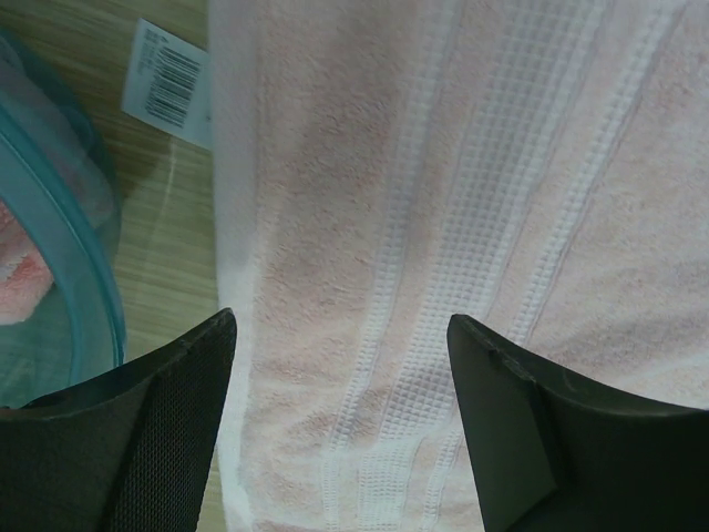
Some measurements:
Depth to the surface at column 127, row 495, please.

roughly 2.9 in

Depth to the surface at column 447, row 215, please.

roughly 6.4 in

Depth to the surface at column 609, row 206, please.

roughly 6.4 in

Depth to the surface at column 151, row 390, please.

roughly 3.3 in

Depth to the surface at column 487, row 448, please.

roughly 4.3 in

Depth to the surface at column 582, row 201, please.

roughly 6.4 in

